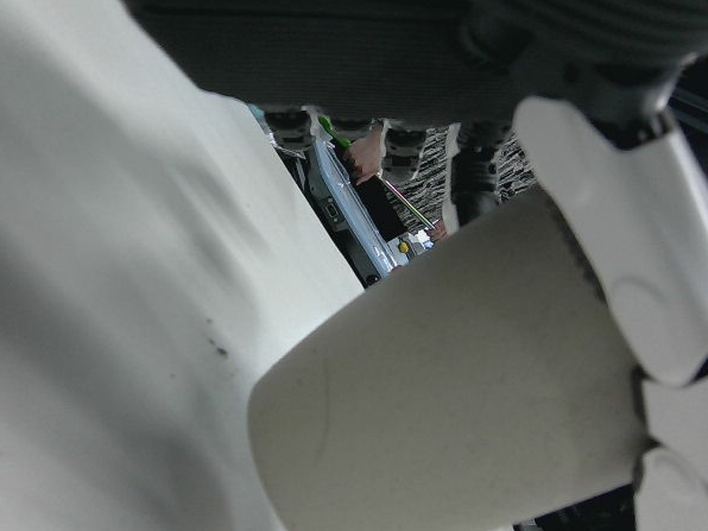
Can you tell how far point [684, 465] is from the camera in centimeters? 7.9 cm
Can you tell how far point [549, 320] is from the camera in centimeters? 9.8 cm
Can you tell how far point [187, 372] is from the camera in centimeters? 16.8 cm
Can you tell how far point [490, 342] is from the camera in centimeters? 10.2 cm
